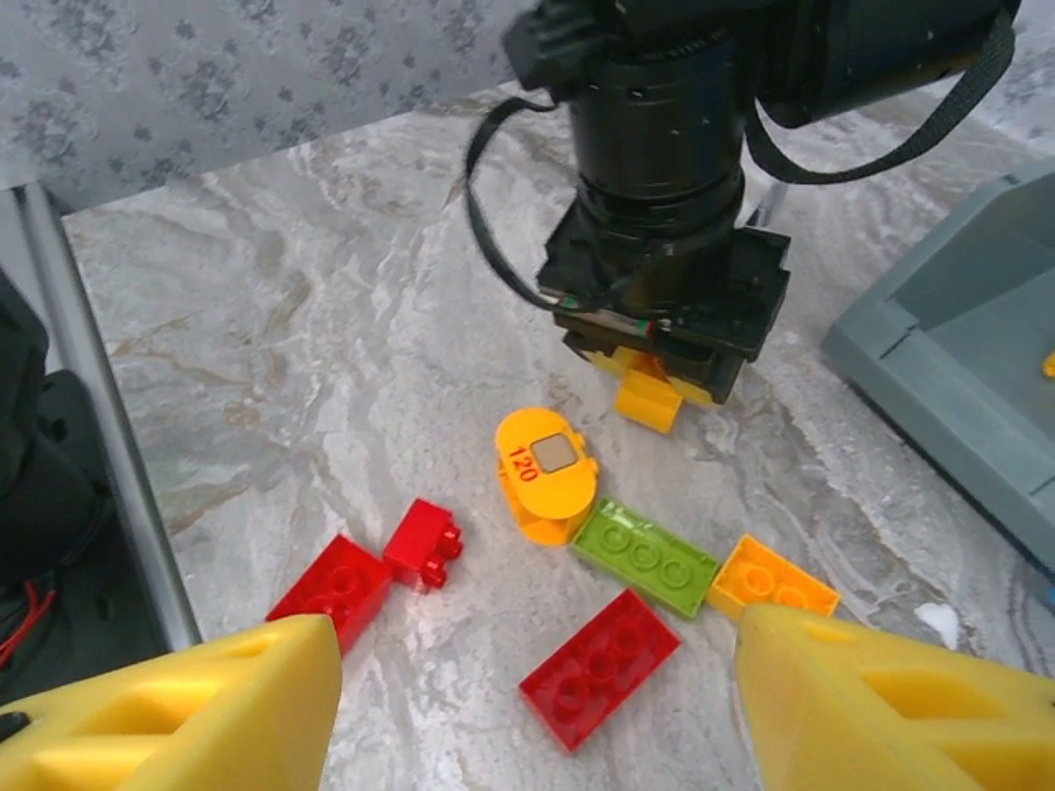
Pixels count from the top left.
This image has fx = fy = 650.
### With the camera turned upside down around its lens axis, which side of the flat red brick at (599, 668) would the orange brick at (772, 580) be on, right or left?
Left

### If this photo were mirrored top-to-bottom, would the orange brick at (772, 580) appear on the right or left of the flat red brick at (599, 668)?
Right

